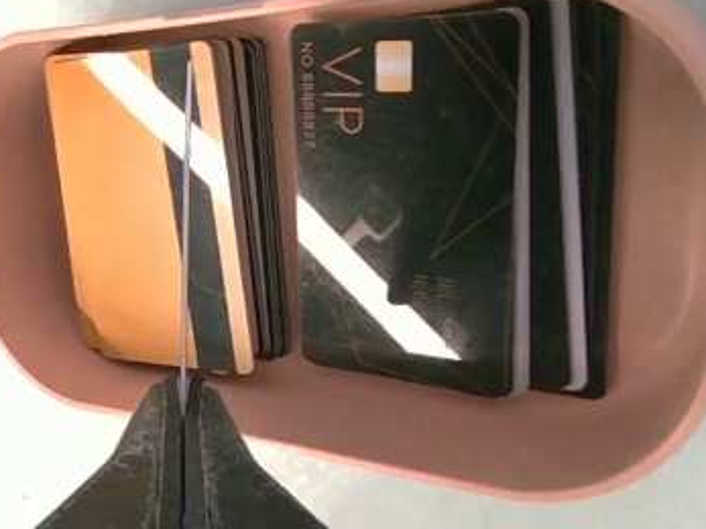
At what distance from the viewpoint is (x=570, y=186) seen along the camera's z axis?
194mm

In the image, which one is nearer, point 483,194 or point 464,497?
point 483,194

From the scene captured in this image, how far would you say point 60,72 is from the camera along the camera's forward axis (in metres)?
0.227

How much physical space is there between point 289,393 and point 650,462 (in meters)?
0.089

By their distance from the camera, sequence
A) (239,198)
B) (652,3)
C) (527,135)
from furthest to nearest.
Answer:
(239,198) → (527,135) → (652,3)

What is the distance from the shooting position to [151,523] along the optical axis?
0.273 ft

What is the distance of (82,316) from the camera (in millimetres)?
251

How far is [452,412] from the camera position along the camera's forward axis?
0.209 meters

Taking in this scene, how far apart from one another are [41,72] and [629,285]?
0.159 m

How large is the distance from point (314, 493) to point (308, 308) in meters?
0.066

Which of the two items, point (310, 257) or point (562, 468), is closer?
point (562, 468)

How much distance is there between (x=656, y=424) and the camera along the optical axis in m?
0.180

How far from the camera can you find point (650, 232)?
0.638 feet

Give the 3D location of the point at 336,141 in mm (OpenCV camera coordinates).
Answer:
(-5, -29, 211)

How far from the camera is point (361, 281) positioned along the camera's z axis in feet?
0.717

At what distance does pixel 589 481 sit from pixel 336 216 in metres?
0.083

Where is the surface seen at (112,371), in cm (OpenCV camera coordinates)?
(-7.0, 3.1, 24.7)

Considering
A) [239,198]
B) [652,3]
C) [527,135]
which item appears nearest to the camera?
[652,3]

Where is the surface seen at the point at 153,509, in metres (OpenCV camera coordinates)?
(-0.020, 0.025, 0.086)

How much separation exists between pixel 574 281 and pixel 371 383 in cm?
5.5

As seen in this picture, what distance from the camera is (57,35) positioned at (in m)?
0.200

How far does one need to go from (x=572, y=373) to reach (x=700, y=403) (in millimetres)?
42

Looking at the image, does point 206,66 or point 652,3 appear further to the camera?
point 206,66
